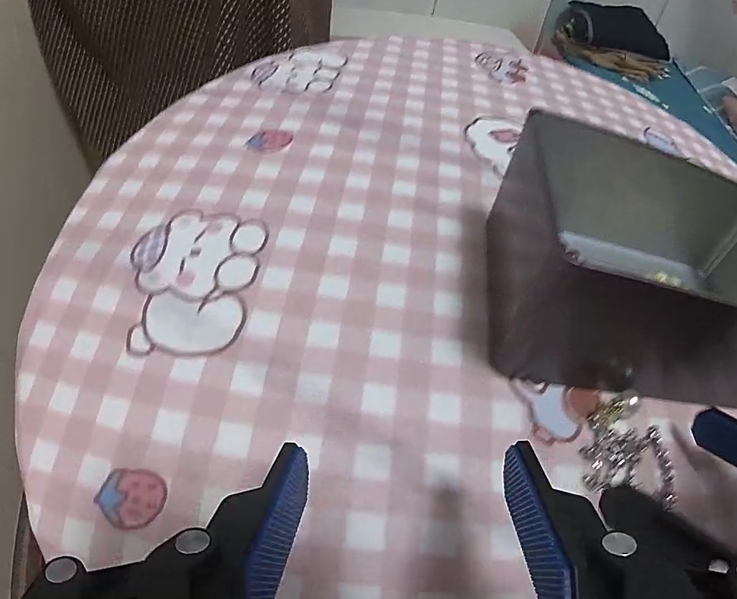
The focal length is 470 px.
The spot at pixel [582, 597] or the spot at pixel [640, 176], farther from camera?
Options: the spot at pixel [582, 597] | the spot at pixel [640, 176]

the spot at pixel [640, 176]

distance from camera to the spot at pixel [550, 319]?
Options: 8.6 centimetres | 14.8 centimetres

14.8 centimetres

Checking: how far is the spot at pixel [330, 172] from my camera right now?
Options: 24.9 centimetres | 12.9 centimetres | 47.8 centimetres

24.9 centimetres

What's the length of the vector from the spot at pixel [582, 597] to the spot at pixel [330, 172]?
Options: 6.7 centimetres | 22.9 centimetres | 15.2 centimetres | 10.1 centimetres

22.9 centimetres

